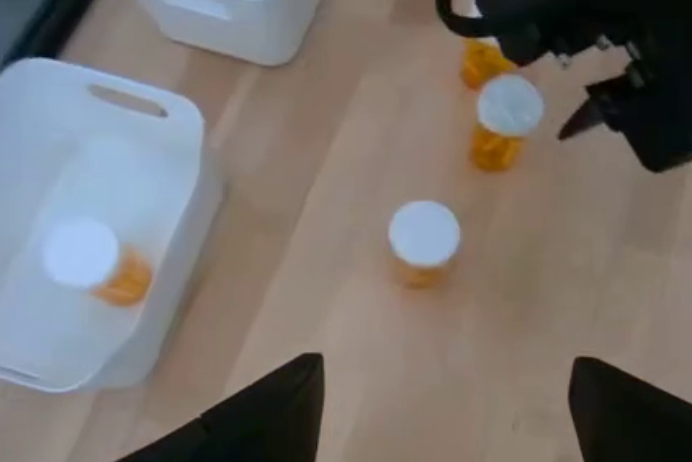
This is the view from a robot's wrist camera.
Q: Do you need to move left to be aligned with the orange bottle near (87, 262)? Return a boolean.
A: True
Q: How far to go forward till I'm level with the orange bottle near (87, 262)?
A: 8.1 inches
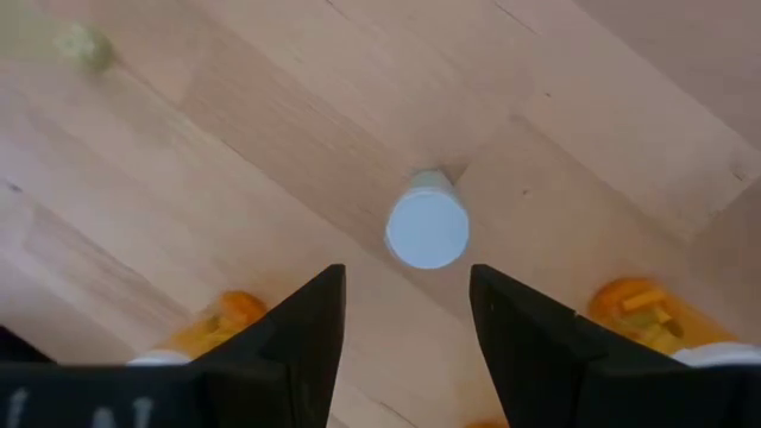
Q: How far to go forward till I'm level with the white-capped bottle near (427, 226)?
A: 0.5 inches
